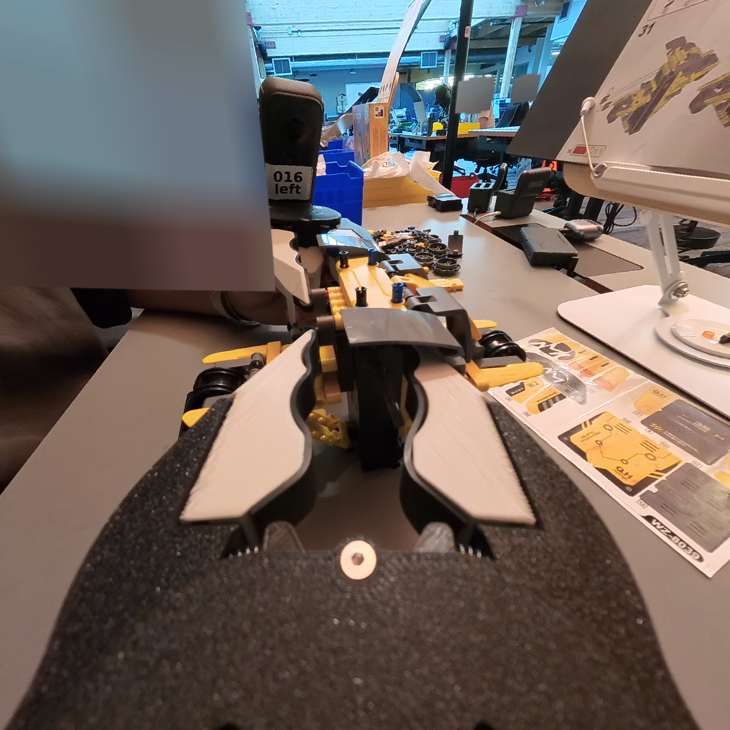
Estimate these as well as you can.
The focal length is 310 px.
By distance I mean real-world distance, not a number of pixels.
How far are point (341,163) and point (133,699) from each other? Tell me briefly. Answer: Close to 1.813 metres.
distance from camera to point (133,699)? Tell me briefly. Answer: Roughly 0.038 metres from the viewpoint.
I wonder if point (584,390) is further away from the camera than point (341,163). Write 1 for yes and 0 for no. Answer: 0
Camera-to-point (582,136) range? Answer in a sentence. Answer: It's 0.294 metres away.
